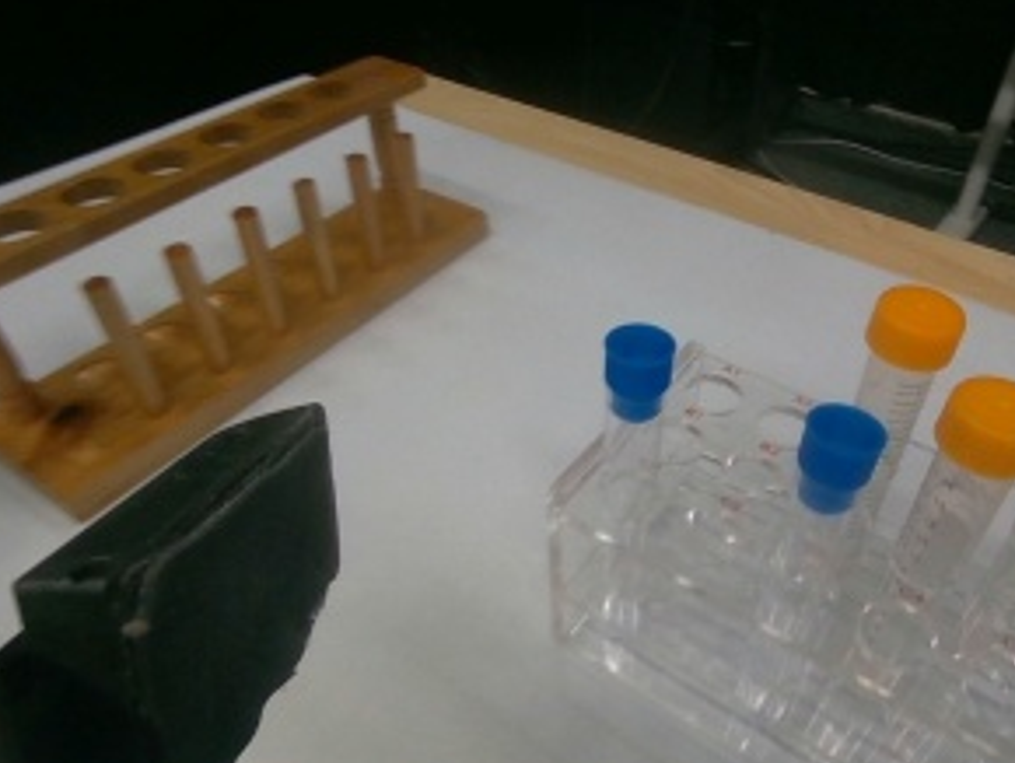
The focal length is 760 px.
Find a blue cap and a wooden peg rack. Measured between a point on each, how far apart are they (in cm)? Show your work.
Blue cap: at (638, 344), depth ≈ 17.2 cm
Wooden peg rack: at (92, 425), depth ≈ 28.6 cm
Difference across the image ≈ 20.3 cm
Depth difference = 28.6 - 17.2 = 11.4 cm
Distance = √(difference across the image² + depth difference²) = √(20.3² + 11.4²) = 23.3 cm
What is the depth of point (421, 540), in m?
0.272
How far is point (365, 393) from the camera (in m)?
0.327
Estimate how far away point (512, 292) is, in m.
0.385
